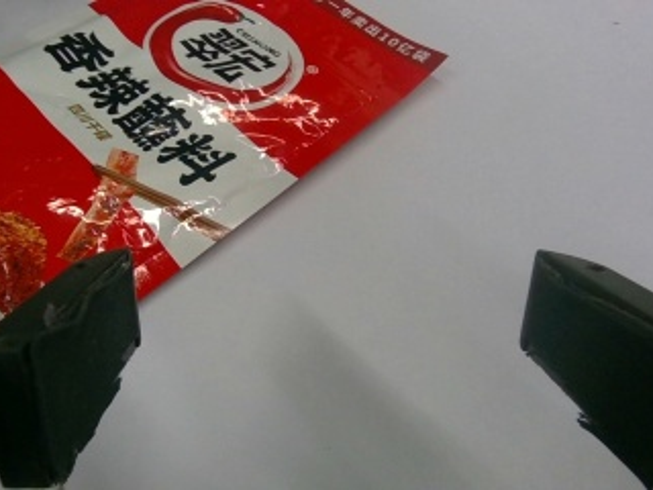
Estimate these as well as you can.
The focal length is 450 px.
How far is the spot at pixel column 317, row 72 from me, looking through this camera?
around 20.9 centimeters
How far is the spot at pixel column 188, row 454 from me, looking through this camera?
around 13.4 centimeters
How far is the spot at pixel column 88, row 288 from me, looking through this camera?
around 7.2 centimeters
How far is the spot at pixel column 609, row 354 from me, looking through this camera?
around 7.4 centimeters
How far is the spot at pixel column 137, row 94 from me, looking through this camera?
around 19.0 centimeters
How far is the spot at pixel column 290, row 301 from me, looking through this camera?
around 16.3 centimeters
